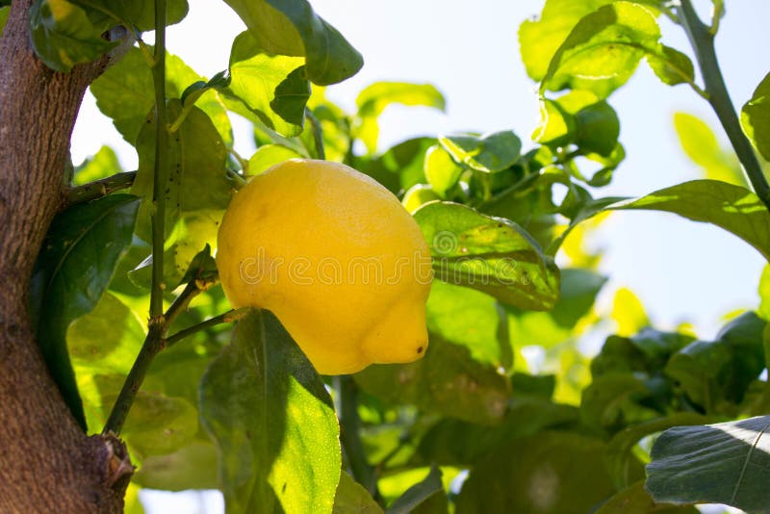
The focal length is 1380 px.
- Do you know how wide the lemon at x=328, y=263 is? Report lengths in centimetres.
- About 6.1 centimetres, judging by the image.
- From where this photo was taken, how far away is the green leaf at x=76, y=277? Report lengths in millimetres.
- Roughly 463 millimetres from the viewpoint.
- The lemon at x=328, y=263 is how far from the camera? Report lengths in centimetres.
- It's 49.7 centimetres away.
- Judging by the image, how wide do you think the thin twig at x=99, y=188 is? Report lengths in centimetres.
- It's about 0.6 centimetres across.
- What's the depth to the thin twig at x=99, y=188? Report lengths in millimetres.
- It's roughly 506 millimetres from the lens.
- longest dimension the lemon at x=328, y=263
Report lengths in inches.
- It's about 3.5 inches long.
